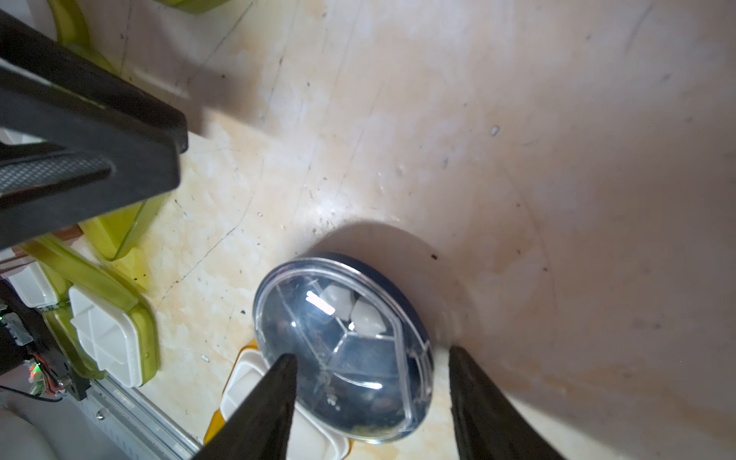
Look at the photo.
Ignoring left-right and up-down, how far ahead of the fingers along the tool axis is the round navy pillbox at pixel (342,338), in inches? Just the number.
0.3
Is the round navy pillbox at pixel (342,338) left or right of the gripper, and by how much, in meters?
left 0.011
